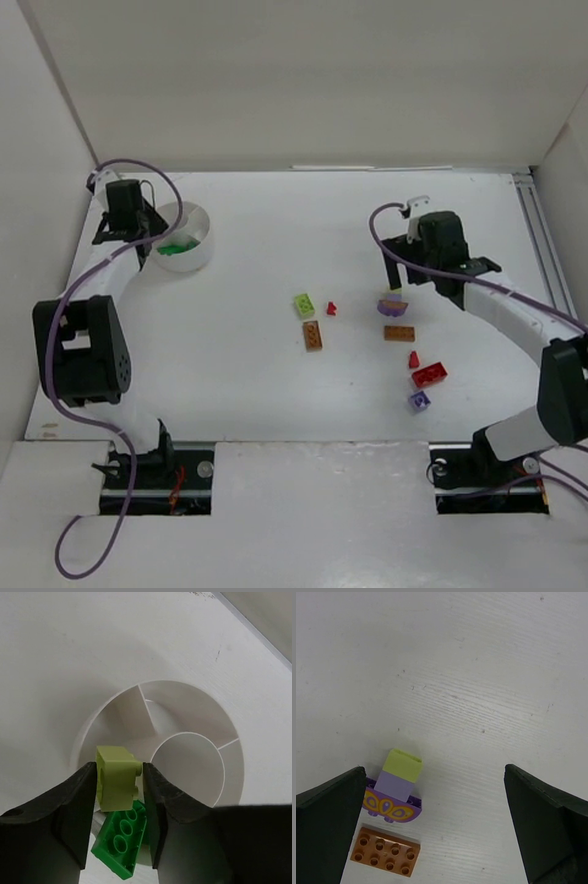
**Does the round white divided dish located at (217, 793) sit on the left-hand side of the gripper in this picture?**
No.

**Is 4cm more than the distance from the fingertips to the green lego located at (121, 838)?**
No.

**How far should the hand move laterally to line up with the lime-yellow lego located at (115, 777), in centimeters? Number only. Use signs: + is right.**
-0.1

